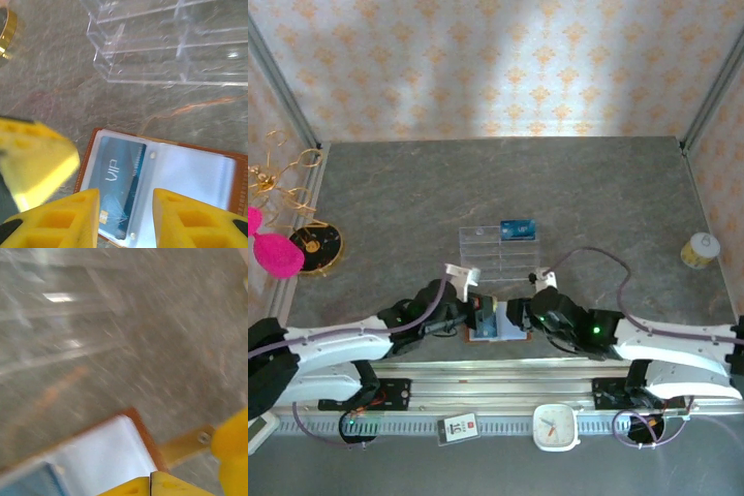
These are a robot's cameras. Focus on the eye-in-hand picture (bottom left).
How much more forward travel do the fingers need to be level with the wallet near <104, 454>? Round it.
Roughly 0.07 m ahead of the tips.
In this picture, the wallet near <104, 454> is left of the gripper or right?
The wallet near <104, 454>? left.
